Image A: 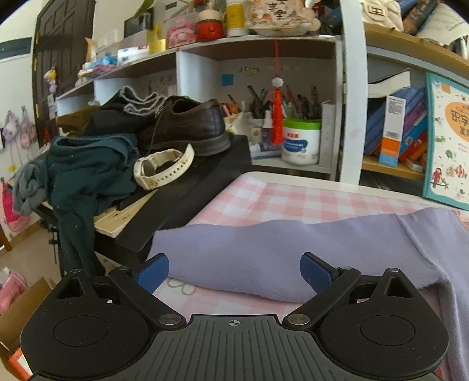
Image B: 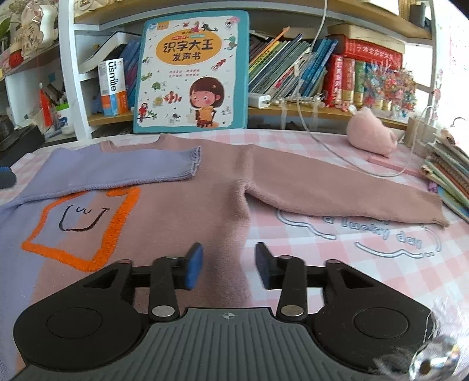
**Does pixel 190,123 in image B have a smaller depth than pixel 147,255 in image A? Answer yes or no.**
No.

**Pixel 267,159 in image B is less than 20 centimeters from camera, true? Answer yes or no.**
No.

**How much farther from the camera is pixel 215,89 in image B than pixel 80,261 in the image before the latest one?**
17 centimeters.

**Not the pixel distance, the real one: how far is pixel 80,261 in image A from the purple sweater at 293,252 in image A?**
Approx. 27 centimeters.

